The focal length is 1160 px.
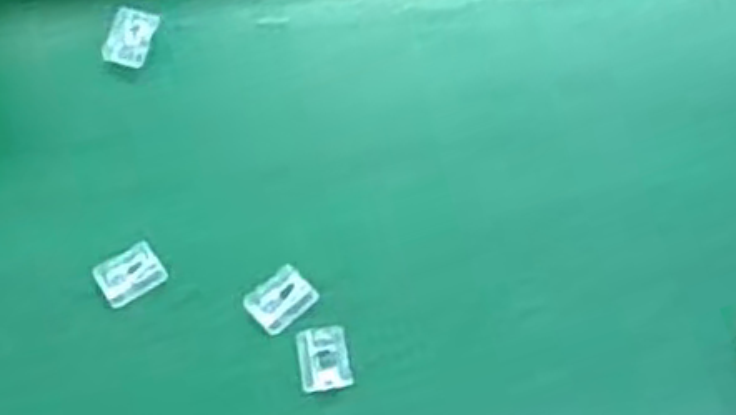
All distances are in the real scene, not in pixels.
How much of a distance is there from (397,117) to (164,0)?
0.318 feet

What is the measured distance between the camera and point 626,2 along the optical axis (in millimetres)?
445

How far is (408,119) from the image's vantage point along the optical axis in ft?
1.377

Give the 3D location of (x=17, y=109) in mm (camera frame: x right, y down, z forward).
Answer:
(-124, -35, 408)

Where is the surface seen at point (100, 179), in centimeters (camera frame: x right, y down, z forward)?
(-9.2, -1.0, 39.8)

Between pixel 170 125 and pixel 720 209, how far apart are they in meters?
0.199

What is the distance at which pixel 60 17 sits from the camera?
42.2 centimetres

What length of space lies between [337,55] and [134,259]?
107mm

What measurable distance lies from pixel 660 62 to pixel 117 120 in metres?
0.201

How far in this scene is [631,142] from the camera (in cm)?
42.7

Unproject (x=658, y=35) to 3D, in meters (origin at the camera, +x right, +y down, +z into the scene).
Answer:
(0.109, -0.064, 0.440)

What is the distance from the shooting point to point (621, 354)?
1.306ft

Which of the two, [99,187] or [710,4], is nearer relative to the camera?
[99,187]

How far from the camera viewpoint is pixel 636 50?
0.439 m

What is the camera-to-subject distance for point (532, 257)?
409 mm

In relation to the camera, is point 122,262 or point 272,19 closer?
point 122,262

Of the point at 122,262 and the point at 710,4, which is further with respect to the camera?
the point at 710,4

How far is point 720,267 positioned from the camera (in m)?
0.415

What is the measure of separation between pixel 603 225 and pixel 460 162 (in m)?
0.056

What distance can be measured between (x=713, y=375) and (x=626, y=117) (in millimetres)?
98

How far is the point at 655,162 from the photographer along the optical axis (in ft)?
1.404
